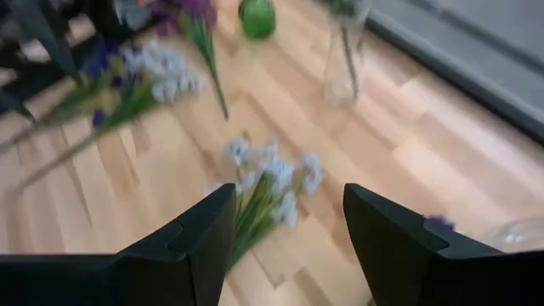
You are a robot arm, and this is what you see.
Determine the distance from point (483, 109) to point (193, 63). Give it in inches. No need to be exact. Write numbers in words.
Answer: Eighteen inches.
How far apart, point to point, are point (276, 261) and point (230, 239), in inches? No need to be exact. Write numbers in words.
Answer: Ten inches.
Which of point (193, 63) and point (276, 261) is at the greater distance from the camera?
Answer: Point (193, 63).
